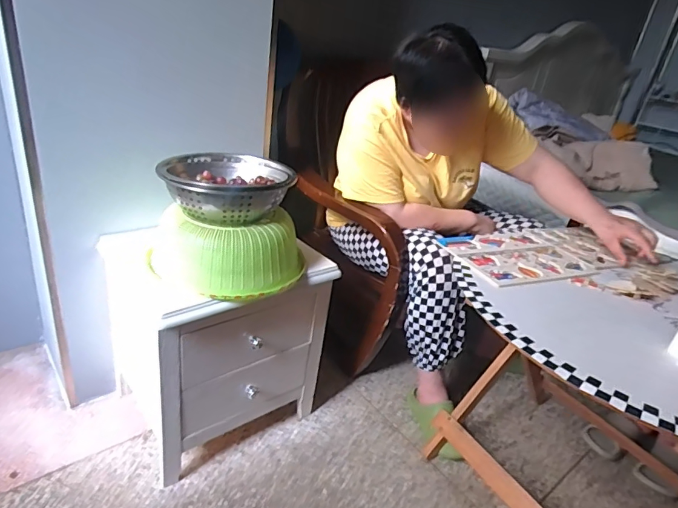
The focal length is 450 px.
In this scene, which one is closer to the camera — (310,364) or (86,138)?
(86,138)

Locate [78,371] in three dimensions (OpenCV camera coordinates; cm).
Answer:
(-70.3, 31.7, 117.3)

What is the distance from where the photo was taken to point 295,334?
1.08 meters

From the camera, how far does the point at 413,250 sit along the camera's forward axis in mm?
1196

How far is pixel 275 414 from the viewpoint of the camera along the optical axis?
1229 mm

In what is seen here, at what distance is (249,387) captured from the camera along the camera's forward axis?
3.441 feet

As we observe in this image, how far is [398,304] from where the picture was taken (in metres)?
1.25

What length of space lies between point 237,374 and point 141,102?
2.285 feet

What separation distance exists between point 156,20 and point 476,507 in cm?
137.8

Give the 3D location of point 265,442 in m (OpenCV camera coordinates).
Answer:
(-0.195, 0.499, 1.181)

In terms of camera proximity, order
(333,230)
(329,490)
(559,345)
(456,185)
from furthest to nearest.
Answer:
(333,230)
(456,185)
(329,490)
(559,345)

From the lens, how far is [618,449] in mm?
1337

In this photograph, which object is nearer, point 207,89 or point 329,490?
point 329,490

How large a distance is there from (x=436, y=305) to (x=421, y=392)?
12.34 inches

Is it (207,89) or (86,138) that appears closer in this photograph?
(86,138)

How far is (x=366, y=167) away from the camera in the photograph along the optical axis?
122.4 cm

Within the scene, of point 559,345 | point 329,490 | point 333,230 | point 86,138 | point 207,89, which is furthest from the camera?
point 333,230

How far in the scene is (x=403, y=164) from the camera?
1.24m

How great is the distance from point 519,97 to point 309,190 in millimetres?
1470

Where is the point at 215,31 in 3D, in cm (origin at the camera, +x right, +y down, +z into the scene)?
(-32.0, -57.7, 114.9)

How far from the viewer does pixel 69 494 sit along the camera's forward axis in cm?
97.5

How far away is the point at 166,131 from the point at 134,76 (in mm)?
170

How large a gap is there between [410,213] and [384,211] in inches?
3.09
